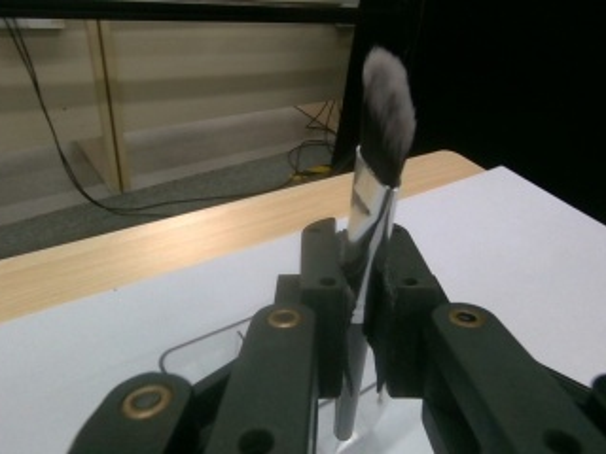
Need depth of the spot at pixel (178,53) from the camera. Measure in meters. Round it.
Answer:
1.4
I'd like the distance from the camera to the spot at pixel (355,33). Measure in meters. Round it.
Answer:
1.3
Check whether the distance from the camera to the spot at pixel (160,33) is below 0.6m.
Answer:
No
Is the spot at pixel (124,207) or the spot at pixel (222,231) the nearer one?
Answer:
spot at pixel (222,231)
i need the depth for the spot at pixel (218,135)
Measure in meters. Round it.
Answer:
1.9
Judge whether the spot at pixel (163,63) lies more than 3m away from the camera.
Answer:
No
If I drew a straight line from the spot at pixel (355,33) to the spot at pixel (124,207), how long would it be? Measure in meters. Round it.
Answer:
1.0
